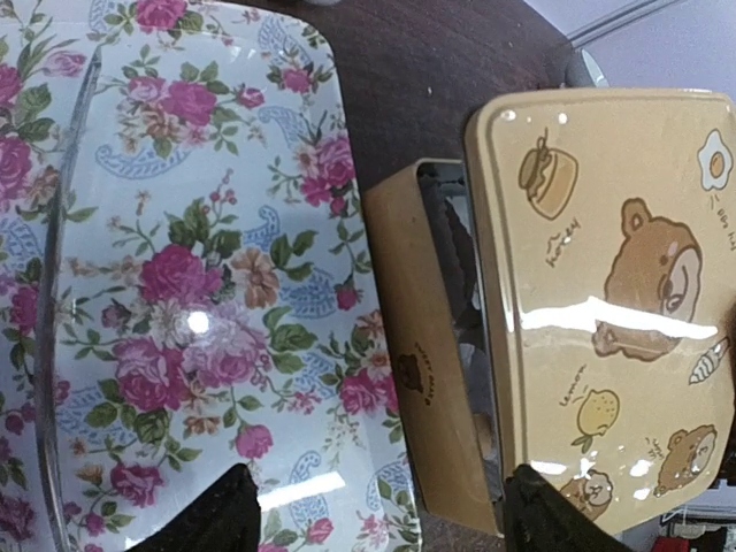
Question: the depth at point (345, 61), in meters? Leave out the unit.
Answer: 0.215

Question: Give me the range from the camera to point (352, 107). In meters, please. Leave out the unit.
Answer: 0.211

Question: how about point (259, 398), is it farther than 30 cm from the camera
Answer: no

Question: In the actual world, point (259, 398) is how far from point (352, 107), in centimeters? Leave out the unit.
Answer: 16.7

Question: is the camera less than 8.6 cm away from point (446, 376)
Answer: no

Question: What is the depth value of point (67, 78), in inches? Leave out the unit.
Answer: 4.3

